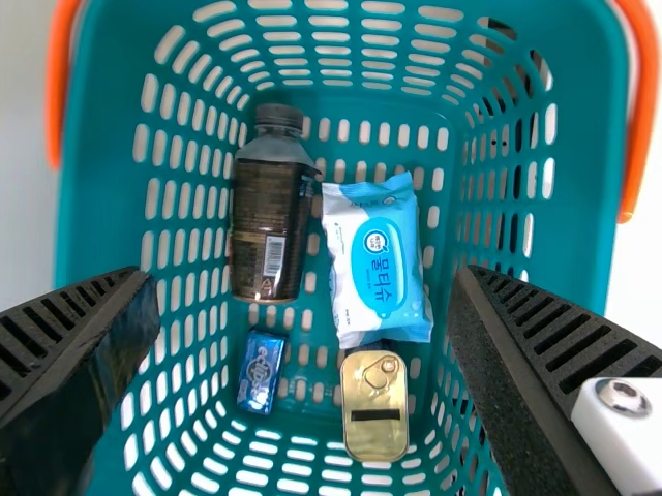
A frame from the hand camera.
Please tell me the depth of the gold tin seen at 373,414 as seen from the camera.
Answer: ~0.350 m
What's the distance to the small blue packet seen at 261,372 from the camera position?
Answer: ~0.382 m
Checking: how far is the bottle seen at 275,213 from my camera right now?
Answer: ~0.322 m
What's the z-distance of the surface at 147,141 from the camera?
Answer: ~0.244 m
